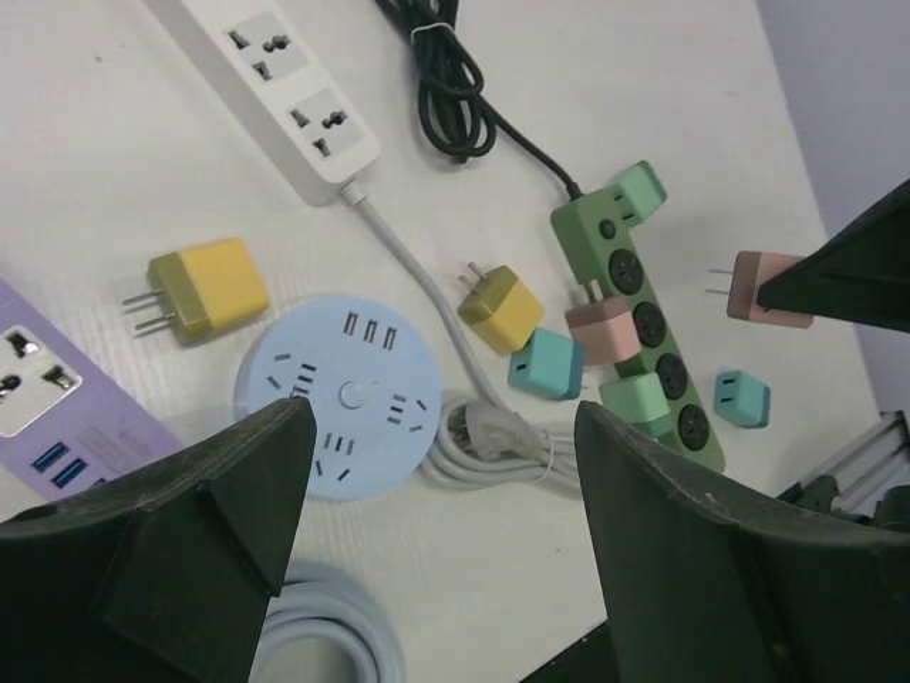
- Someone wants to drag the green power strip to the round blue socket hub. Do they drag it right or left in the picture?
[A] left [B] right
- A
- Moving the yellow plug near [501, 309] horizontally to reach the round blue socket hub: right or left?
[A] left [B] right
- A
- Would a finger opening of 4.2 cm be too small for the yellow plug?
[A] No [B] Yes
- B
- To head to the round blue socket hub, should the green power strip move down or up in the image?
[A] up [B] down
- B
